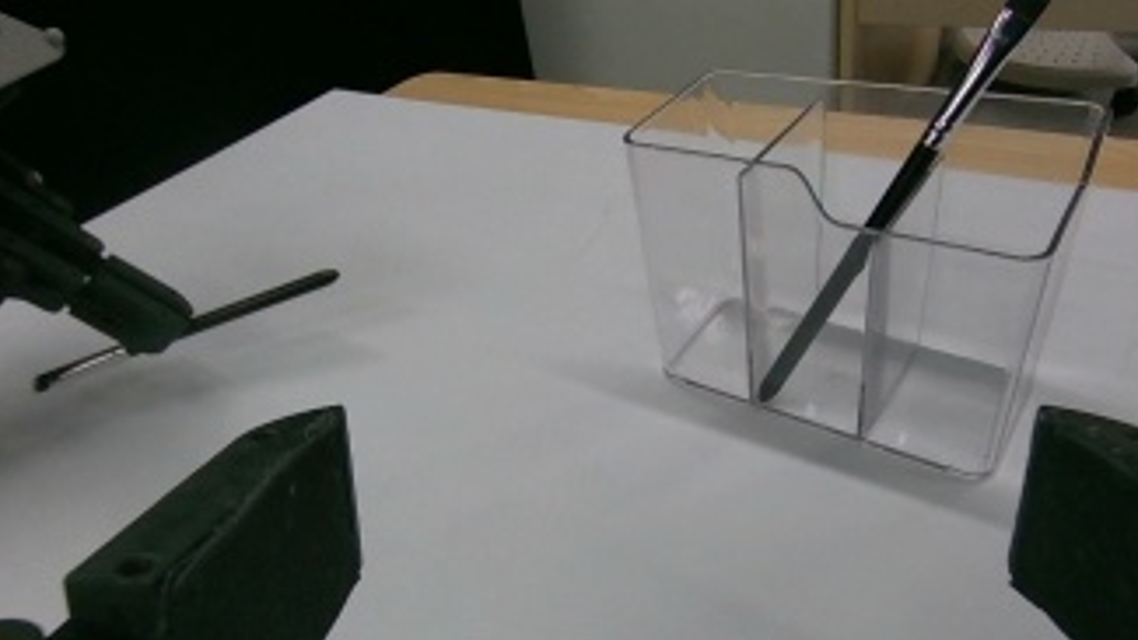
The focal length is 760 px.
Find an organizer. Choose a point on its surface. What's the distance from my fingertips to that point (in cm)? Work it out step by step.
Where the fingertips would meet: at (674, 449), depth ≈ 11.2 cm
Organizer: at (768, 152), depth ≈ 23.0 cm
Ahead = object depth - fingertip depth = 23.0 - 11.2 = 11.8 cm
Right of the fingertips ≈ 3.8 cm
Down from the fingertips ≈ -8.2 cm
Straight-line distance = sqrt(ahead^2 + right^2 + down^2) = sqrt(11.8^2 + 3.8^2 + (-8.2)^2) = 14.9 cm
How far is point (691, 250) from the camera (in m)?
0.253
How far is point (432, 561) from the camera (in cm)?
25.7
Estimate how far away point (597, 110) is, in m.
0.565
